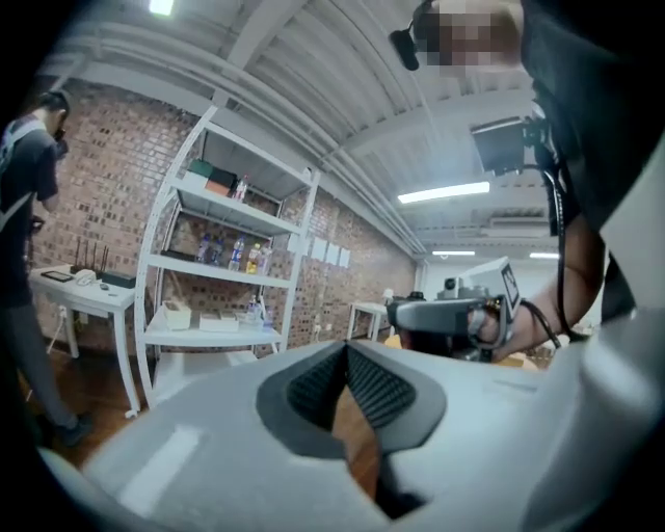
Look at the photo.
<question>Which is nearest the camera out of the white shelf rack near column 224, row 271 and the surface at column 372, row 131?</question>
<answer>the white shelf rack near column 224, row 271</answer>
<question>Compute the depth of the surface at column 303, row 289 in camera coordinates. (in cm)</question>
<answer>approximately 194.9 centimeters</answer>
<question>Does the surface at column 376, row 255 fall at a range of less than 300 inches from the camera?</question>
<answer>yes</answer>
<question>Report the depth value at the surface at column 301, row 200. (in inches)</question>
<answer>approximately 73.6 inches</answer>
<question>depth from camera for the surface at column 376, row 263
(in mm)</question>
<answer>approximately 3285 millimeters</answer>
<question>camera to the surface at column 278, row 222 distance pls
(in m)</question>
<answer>approximately 1.023 meters</answer>
